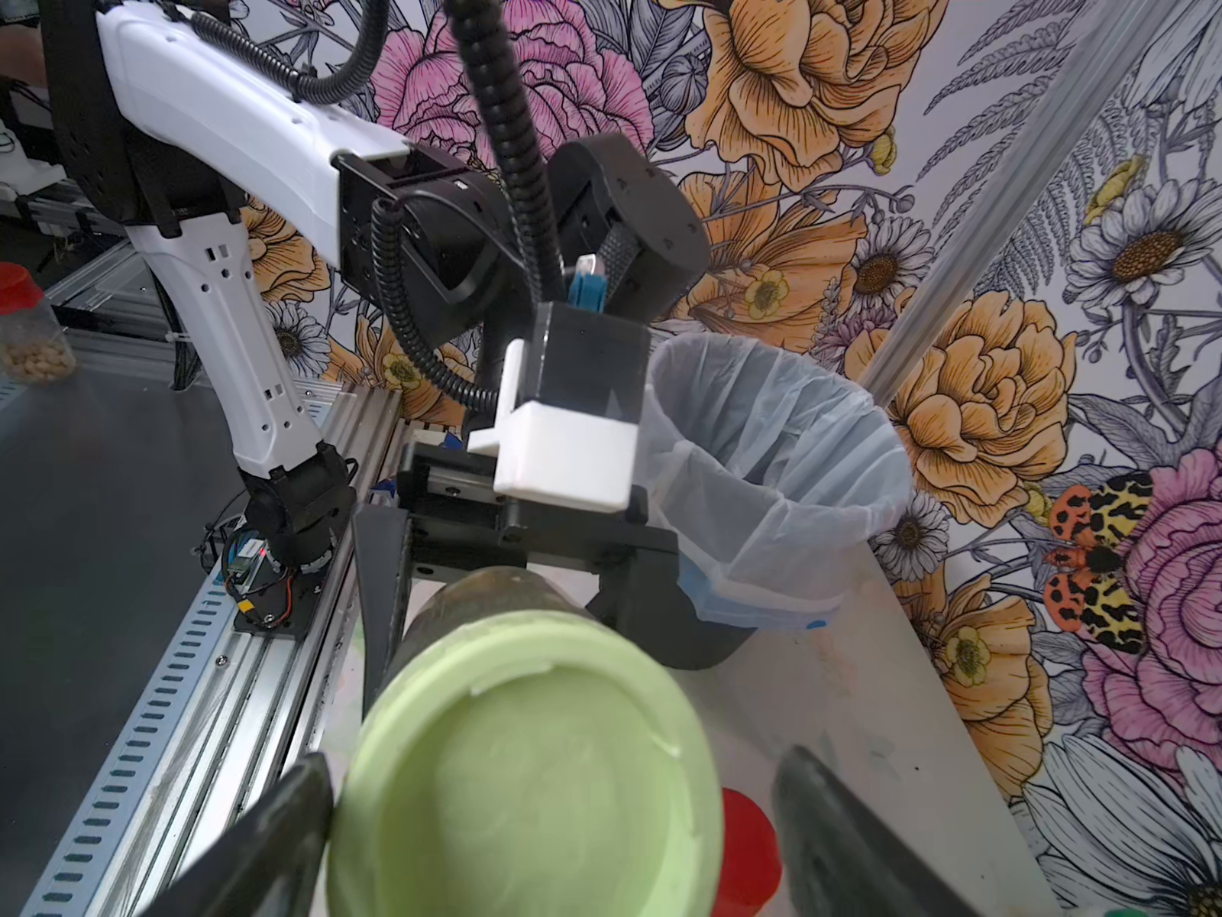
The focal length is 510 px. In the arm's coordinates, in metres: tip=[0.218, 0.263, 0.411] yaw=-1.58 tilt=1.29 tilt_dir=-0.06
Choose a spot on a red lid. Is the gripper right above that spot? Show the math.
Red lid: pixel (751, 850)
Going straight down, the gripper lands at: (556, 772)
Error right in the picture ≈ 0.188 m
Error up in the picture ≈ 0.062 m (measured parallel to the ground, though from here the point appears below the landing spot)
Picture right, in the arm's axes = (cos(yaw), sin(yaw)) = (cos(-1.58), sin(-1.58)) = (-0.009, -1.000)
Picture up, in the arm's axes = (-sin(yaw), cos(yaw)) = (1.000, -0.009)
Move = error right × picture right + error up × picture up = 0.188 × (-0.009, -1.000) + 0.062 × (1.000, -0.009) = (0.060, -0.189) m
New position = tip + move = (0.218, 0.263) + (0.060, -0.189) = (0.278, 0.074) m
Length of the move = √(0.060² + (-0.189)²) = 0.198 m
Lined up (within 0.02 m)? 0.198 ≥ 0.02, so no
